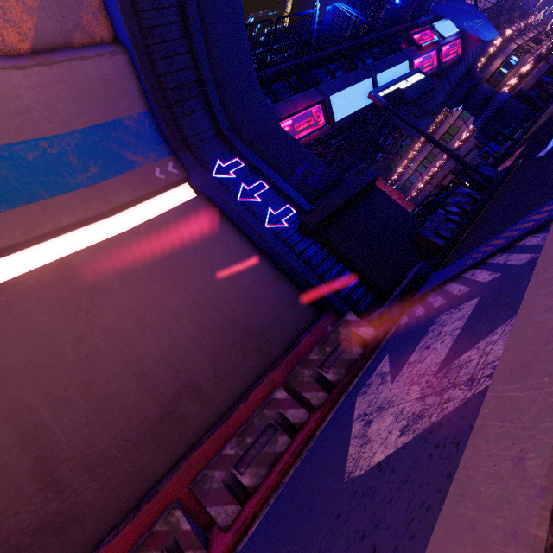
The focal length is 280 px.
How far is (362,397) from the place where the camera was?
4.84 m

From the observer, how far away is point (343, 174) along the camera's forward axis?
3098cm

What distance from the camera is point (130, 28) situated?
7.83 metres

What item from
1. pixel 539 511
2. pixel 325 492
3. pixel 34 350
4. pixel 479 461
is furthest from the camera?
pixel 34 350

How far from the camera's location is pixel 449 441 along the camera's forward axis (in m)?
2.41

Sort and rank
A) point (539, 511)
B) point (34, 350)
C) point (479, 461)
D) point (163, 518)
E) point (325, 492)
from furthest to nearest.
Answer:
point (34, 350), point (163, 518), point (325, 492), point (479, 461), point (539, 511)

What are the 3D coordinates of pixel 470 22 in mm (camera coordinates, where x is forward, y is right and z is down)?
(25484, 17879, -23454)

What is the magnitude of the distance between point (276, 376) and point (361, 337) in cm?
246

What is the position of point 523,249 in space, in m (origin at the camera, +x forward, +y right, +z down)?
(4.38, 3.91, -0.43)

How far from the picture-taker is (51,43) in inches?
294

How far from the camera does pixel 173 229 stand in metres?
9.44

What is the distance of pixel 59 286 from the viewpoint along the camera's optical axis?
747 centimetres

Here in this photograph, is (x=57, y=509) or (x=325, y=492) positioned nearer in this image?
(x=325, y=492)

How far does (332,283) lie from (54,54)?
1020cm

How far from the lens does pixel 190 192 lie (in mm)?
10758

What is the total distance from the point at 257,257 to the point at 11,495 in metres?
7.82

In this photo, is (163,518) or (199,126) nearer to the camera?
(163,518)

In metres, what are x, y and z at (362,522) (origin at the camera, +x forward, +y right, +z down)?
(2.48, 0.77, 2.20)

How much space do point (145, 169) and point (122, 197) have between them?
1.33 metres

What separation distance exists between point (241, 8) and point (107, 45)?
5387mm

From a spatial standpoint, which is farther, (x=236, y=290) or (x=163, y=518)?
(x=236, y=290)

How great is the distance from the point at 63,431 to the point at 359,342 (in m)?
6.90

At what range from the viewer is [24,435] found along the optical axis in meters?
5.68
